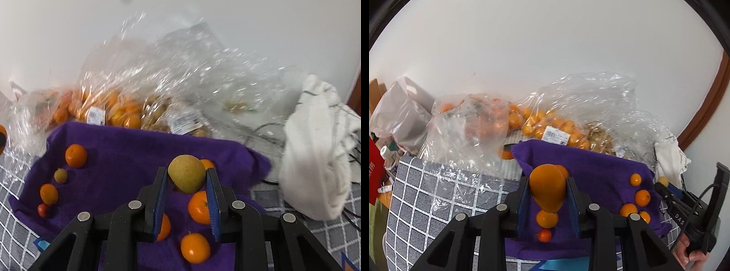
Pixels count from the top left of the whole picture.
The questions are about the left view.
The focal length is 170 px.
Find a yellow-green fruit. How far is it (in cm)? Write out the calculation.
Location: (187, 174)
Edge pixels: (177, 156), (198, 190)
Size in the image = sqrt((198 - 177)^2 + (190 - 156)^2) = 40 px
Real size: about 2.7 cm
Depth = focal length * real size / size in the image = 170 * 2.7 / 40 = 11.5 cm
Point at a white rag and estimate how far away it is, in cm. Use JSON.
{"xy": [318, 145], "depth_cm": 17.1}
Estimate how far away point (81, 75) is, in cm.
30.6
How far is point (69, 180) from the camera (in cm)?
22.3
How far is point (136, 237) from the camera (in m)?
0.064
